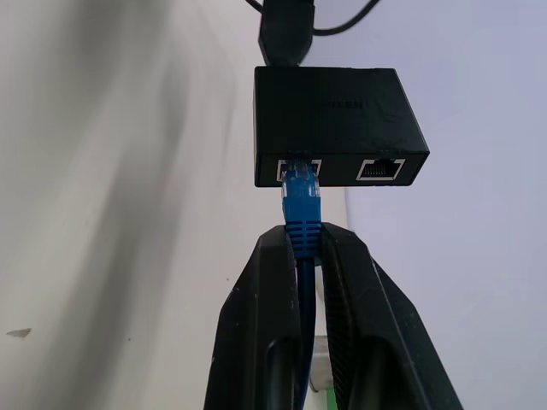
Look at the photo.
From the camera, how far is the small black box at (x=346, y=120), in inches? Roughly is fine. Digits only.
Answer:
5
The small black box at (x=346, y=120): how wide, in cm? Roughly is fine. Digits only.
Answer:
6
